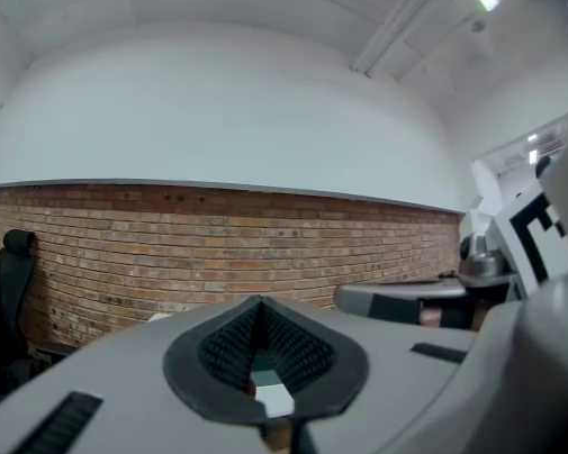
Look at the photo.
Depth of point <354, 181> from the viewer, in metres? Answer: 1.017 metres
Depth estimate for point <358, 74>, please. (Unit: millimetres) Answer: 1292 millimetres
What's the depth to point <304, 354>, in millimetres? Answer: 73 millimetres
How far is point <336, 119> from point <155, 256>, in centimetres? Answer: 141.8 centimetres
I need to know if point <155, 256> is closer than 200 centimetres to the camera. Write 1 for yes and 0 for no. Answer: 1
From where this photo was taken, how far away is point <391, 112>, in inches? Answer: 53.0 inches
